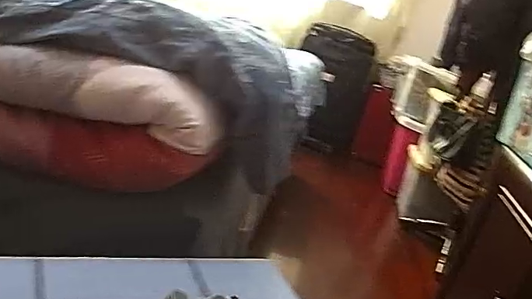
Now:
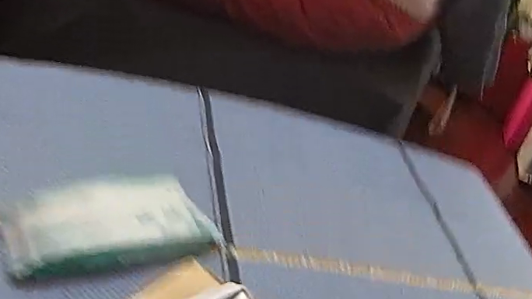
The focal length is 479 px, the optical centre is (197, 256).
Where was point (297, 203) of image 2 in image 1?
out of view
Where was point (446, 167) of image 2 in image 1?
[234, 267]
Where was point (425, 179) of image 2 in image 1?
[209, 284]
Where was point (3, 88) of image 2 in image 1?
out of view
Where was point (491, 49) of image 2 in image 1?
[272, 155]
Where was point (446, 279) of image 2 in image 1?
out of view
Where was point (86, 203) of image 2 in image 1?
out of view
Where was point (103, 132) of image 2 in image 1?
out of view
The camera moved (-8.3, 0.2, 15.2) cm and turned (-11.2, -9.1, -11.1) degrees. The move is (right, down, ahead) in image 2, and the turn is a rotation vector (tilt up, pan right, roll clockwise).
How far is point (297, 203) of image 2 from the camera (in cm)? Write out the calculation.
Same point in image 1: out of view, so can't triangulate
Depth by eye ≈ 26.9 cm
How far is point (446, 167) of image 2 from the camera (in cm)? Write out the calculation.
Same point in image 1: (234, 267)
Lens distortion: too large to triangulate
Depth by eye ≈ 37.3 cm
